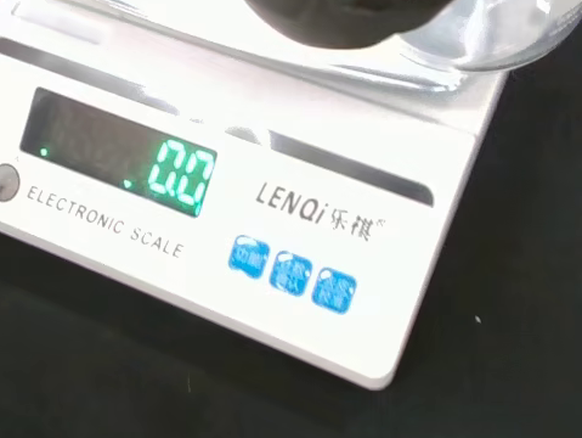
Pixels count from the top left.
What's the distance to the balance at pixel (204, 230) from the camera position in centimetres? Round it. Number only.
Answer:
26
Distance of point (205, 360) from the lens in centimetres? Round it. Number only.
Answer:
28
What's the as-the-crow-flies distance from point (576, 403) to the balance at pixel (204, 230) in centimetres? Round it. Number only.
Answer:
14
How far away does point (576, 403) sit from the point where this was shot in centimetres? Round it. Number only.
Answer:
27
If you stretched a string from point (165, 67) straight to point (205, 360), how long would it be in centimetres? Round it. Number only.
Answer:
11
